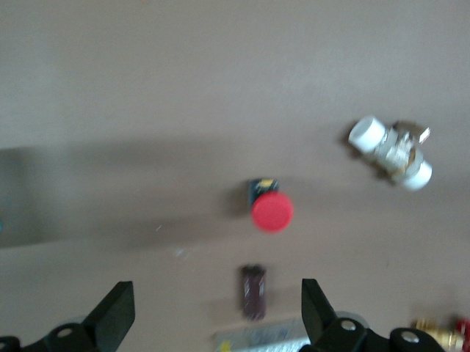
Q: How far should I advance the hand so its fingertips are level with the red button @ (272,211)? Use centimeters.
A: 10.4
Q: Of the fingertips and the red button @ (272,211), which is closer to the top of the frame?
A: the red button @ (272,211)
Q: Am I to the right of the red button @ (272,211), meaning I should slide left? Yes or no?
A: no
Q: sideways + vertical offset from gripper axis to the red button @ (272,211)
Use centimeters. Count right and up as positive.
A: [4.3, 2.3]
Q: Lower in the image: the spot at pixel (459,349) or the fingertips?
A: the spot at pixel (459,349)
